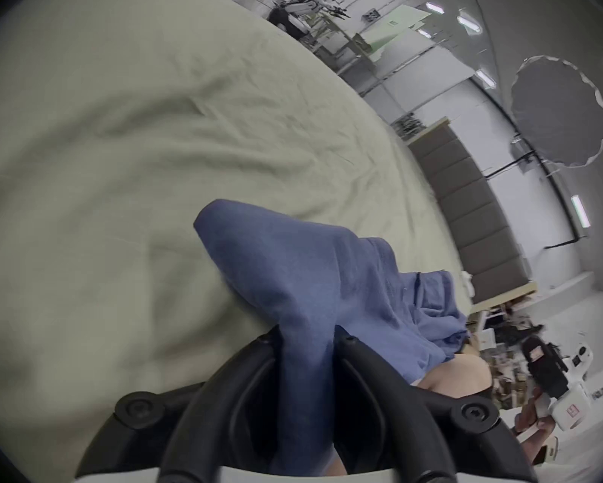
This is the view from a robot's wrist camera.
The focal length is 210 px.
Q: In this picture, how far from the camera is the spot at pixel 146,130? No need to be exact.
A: 120 mm.
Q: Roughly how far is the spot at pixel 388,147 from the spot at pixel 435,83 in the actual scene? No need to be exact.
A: 2640 mm.
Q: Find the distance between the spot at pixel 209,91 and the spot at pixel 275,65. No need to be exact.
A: 258 mm.
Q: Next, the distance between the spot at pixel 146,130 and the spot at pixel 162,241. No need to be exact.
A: 92 mm.
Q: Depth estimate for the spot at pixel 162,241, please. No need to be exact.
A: 110 mm.
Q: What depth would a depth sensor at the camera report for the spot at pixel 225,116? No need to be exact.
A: 186 mm.
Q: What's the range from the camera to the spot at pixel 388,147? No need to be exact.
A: 736 mm.
